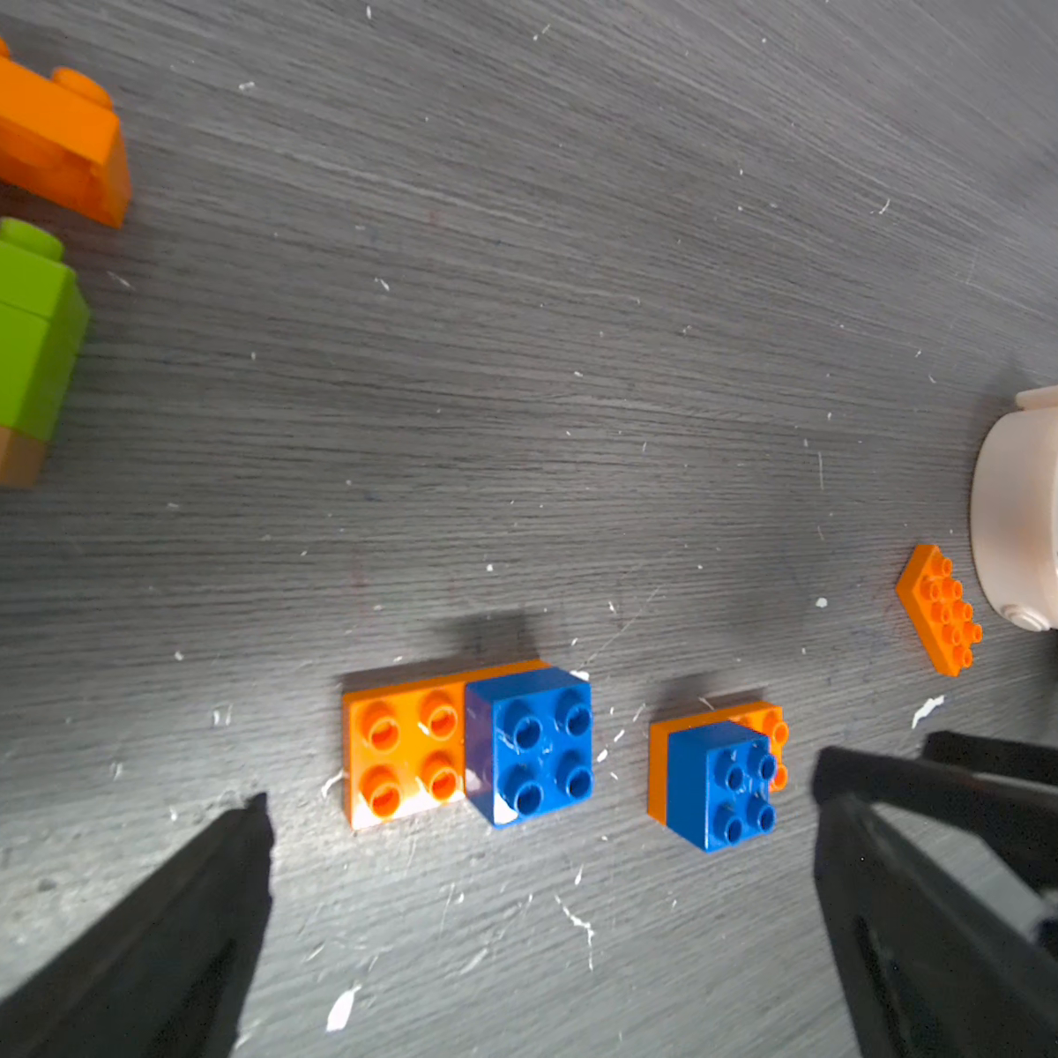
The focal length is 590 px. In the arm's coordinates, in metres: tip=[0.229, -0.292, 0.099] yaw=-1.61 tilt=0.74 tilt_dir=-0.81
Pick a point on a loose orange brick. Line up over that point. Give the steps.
Loose orange brick: at (939, 610)
Going straight down, the gripper lands at: (386, 726)
Gap right in the image ≈ 0.289 m
Gap up in the image ≈ 0.010 m
Image right, in the arm's axes = (cos(yaw), sin(yaw)) = (cos(-1.61), sin(-1.61)) = (-0.039, -0.999)
Image up, in the arm's axes = (-sin(yaw), cos(yaw)) = (0.999, -0.039)
Move = gap right × image right + gap up × image up = 0.289 × (-0.039, -0.999) + 0.010 × (0.999, -0.039) = (-0.001, -0.289) m
Target = tip + move = (0.229, -0.292) + (-0.001, -0.289) = (0.228, -0.581) m
Distance to move = √((-0.001)² + (-0.289)²) = 0.289 m
Lined up already (within 0.02 m)? 0.289 ≥ 0.02, so no
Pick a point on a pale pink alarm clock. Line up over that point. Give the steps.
Pale pink alarm clock: at (1046, 525)
Going straight down, the gripper lands at: (386, 726)
Gap right in the image ≈ 0.345 m
Gap up in the image ≈ 0.052 m
Image right, in the arm's axes = (cos(yaw), sin(yaw)) = (cos(-1.61), sin(-1.61)) = (-0.039, -0.999)
Image up, in the arm's axes = (-sin(yaw), cos(yaw)) = (0.999, -0.039)
Move = gap right × image right + gap up × image up = 0.345 × (-0.039, -0.999) + 0.052 × (0.999, -0.039) = (0.038, -0.347) m
Target = tip + move = (0.229, -0.292) + (0.038, -0.347) = (0.267, -0.639) m
Distance to move = √(0.038² + (-0.347)²) = 0.349 m
Lined up already (within 0.02 m)? 0.349 ≥ 0.02, so no
